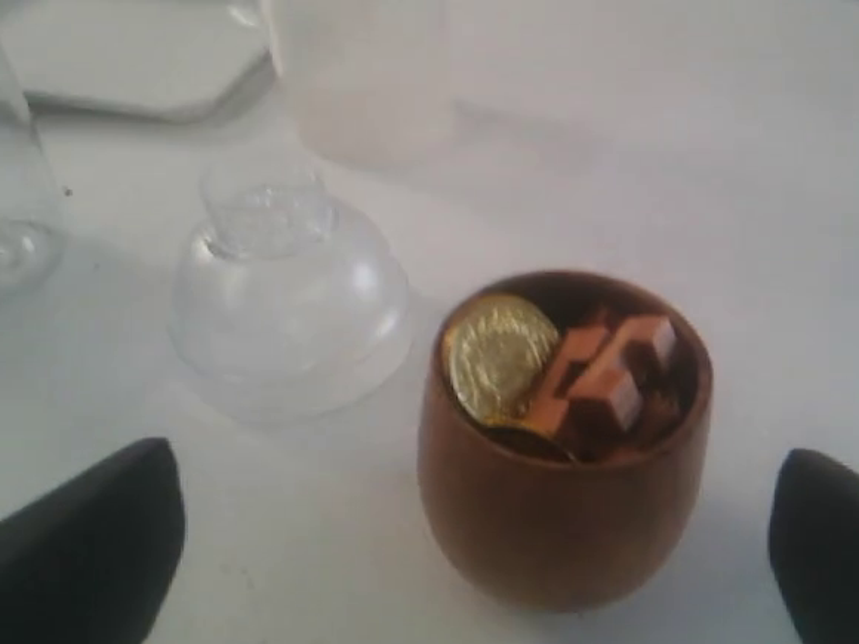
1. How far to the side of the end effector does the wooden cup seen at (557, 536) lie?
right by 18 millimetres
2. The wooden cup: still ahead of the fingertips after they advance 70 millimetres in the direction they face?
no
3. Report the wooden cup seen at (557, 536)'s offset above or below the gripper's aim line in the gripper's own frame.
down by 27 millimetres
